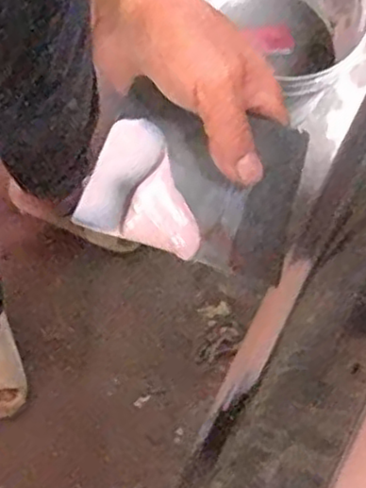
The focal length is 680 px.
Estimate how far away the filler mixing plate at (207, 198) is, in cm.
38.4
